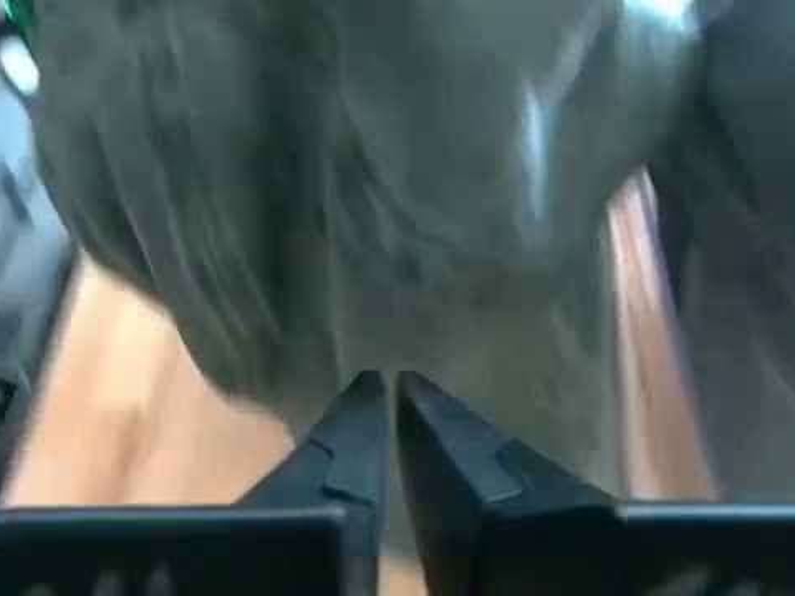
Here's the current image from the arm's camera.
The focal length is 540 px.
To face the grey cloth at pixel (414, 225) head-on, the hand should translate zero inches right and one inch up.
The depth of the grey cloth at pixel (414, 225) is five inches.
